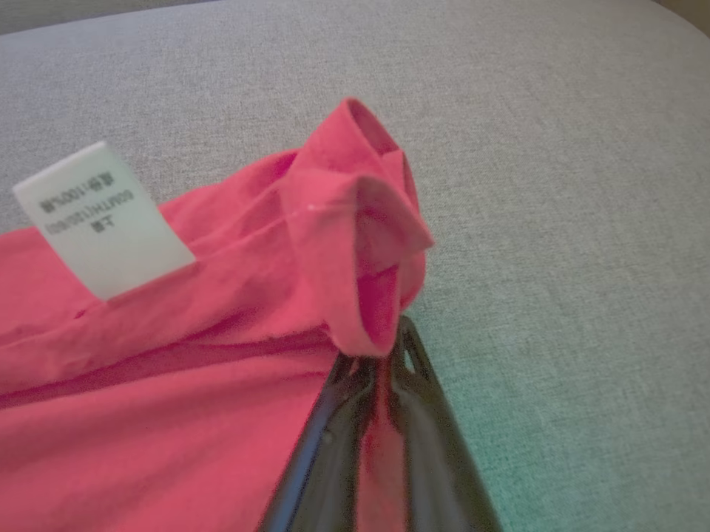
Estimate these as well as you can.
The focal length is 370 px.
From the viewpoint, point x=255, y=152 is farther than point x=682, y=350 by approximately 0.049 metres.
The distance between the lens and point x=264, y=117 is 0.190 metres.
The estimated depth of point x=583, y=273 from the camera is 0.145 metres.
Comparing how far point x=635, y=135 and point x=524, y=403 are from the camera, the farther is point x=635, y=135.
